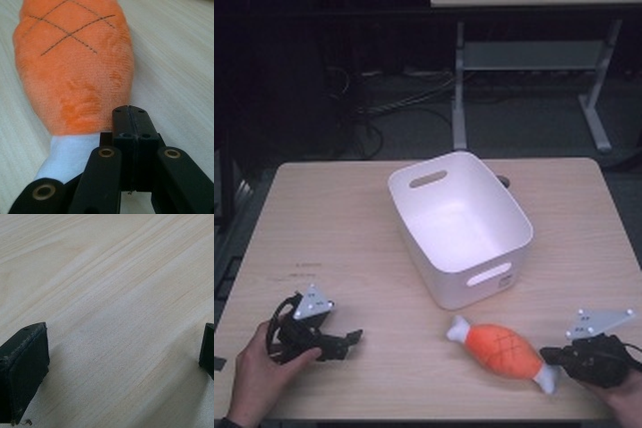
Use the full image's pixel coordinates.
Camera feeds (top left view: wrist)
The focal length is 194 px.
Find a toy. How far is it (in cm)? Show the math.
Position in the image: (76, 67)
Edges: (26, 93), (130, 84)
Apparent size = √((130 − 26)² + (93 − 84)²) = 104 px
Actual size ≈ 5.9 cm
Depth = focal length × actual size / apparent size = 194 × 5.9 / 104 = 11.0 cm
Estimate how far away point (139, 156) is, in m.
0.074
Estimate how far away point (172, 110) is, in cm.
13.4
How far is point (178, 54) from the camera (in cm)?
15.2
